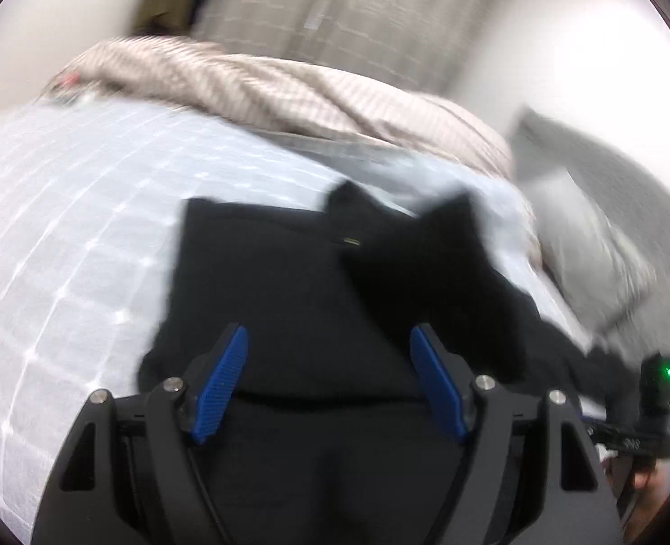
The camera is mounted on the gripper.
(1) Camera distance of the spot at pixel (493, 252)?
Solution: 0.690 m
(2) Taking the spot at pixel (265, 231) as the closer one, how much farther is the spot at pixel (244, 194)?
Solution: 0.090 m
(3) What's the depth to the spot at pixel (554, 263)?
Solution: 0.736 m
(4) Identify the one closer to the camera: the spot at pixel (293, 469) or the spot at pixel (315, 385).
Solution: the spot at pixel (293, 469)
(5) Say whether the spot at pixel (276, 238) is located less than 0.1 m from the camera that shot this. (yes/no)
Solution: no
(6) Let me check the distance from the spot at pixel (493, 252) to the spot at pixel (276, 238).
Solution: 0.651 m
